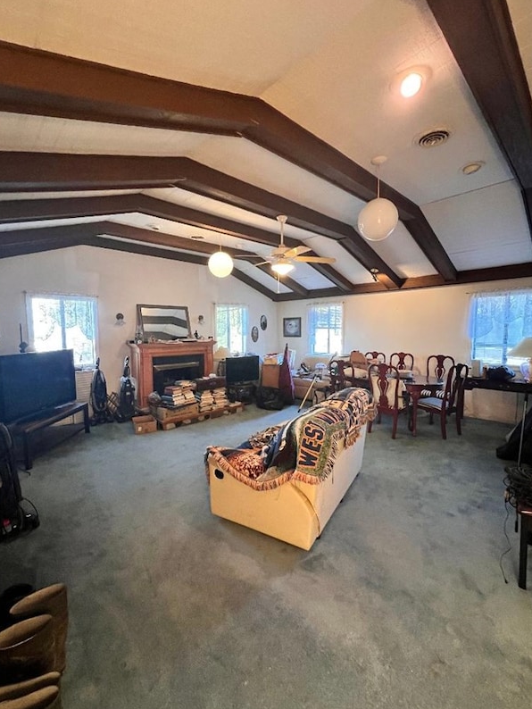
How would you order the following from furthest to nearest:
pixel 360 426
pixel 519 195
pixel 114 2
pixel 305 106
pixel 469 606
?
pixel 519 195
pixel 360 426
pixel 305 106
pixel 469 606
pixel 114 2

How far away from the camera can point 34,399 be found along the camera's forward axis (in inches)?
153

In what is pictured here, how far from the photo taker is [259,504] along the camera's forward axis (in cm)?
225

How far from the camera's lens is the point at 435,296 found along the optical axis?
567 centimetres

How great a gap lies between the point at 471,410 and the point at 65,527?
19.4 feet

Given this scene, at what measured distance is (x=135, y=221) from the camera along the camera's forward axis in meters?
4.51

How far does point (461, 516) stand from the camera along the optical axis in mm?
2543

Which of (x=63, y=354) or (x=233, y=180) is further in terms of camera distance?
(x=63, y=354)

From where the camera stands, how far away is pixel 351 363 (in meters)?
5.27

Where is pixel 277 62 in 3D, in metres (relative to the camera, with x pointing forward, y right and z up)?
(1.69, 0.06, 1.58)

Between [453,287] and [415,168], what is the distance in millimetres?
3125

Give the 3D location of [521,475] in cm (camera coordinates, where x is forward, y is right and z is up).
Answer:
(198, 161, -76)

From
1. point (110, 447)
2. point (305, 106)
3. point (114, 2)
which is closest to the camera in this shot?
point (114, 2)

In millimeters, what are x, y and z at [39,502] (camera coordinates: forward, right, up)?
(2787, -2046, -1336)

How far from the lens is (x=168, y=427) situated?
490 cm

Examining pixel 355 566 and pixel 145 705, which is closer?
pixel 145 705

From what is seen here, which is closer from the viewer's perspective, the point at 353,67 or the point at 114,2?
the point at 114,2

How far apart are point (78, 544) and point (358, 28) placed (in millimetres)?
3578

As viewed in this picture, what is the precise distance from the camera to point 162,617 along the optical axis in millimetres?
1665

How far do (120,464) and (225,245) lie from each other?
4018mm

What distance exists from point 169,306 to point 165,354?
1.07 meters

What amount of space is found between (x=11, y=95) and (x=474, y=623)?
338 centimetres

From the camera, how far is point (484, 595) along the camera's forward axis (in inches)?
71.1
